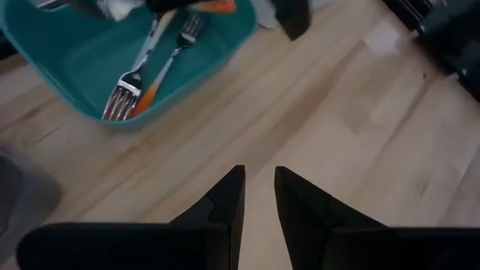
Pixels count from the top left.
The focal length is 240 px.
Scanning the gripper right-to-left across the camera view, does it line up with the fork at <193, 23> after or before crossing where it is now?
After
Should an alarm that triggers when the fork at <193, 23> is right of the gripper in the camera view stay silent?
Yes
